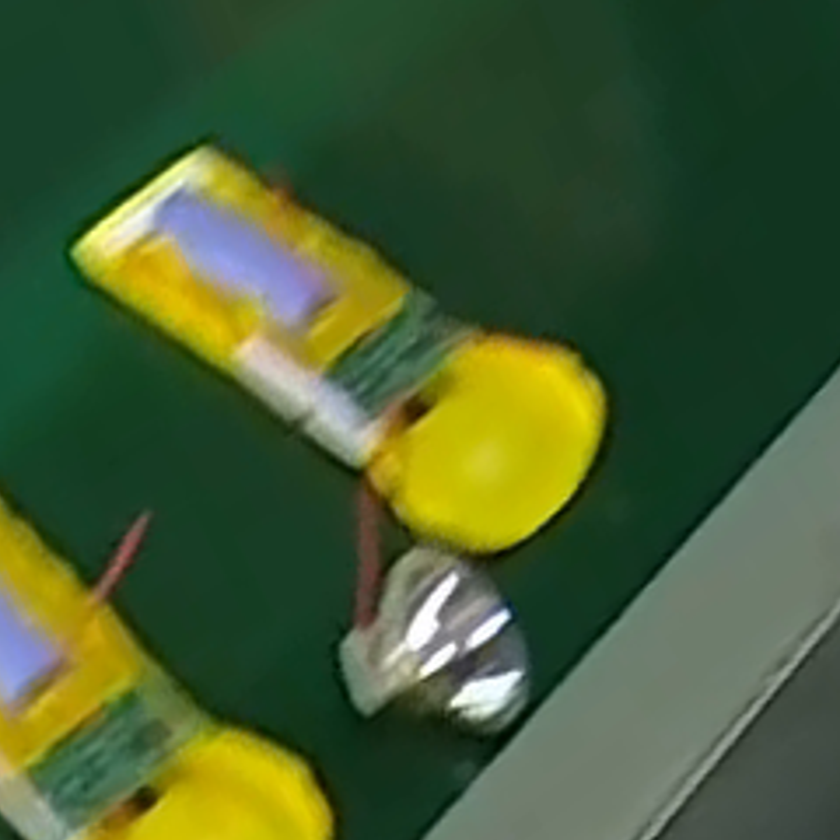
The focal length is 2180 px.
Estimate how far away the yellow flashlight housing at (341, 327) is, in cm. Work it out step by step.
Edge pixels: (147, 181), (569, 505)
Actual size ~ 13.4 cm
Apparent size = sqrt((569 - 147)**2 + (505 - 181)**2) = 532 px
Depth = focal length * actual size / apparent size = 2180 * 13.4 / 532 = 54.9 cm
